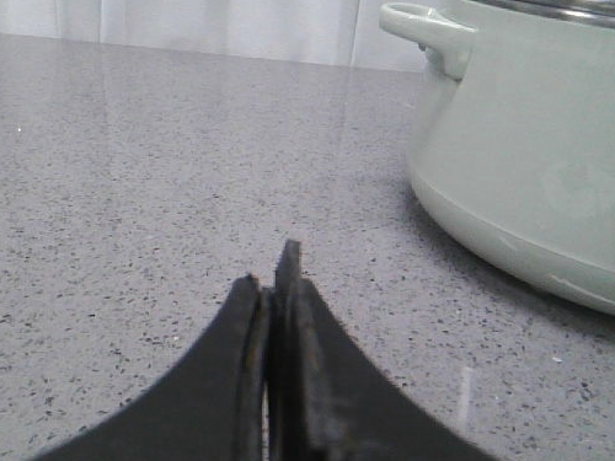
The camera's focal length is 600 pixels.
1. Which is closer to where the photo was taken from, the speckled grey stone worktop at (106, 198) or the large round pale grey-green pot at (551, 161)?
The large round pale grey-green pot
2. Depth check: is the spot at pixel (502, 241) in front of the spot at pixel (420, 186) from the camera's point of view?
Yes
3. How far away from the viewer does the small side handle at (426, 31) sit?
Roughly 28.9 centimeters
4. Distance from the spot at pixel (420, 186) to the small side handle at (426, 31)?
Roughly 8.7 centimeters
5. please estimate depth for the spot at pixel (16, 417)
Roughly 20.5 centimeters
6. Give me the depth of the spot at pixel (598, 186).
Roughly 25.4 centimeters
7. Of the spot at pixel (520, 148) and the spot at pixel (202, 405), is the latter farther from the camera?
No
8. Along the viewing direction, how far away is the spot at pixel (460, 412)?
Roughly 23.2 centimeters
